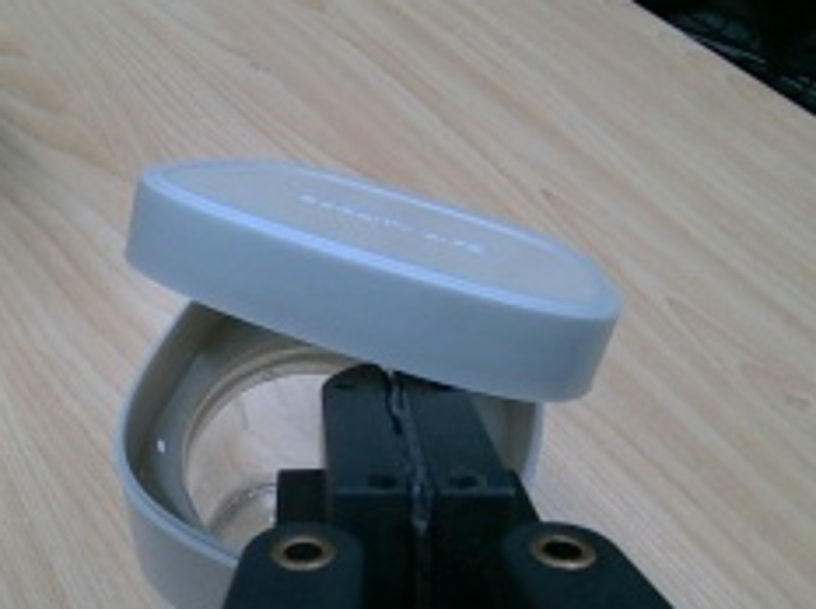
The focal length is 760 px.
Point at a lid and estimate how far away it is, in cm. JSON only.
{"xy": [369, 271], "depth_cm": 9.6}
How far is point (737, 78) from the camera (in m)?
0.428
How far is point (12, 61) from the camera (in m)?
0.369
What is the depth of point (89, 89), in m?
0.361
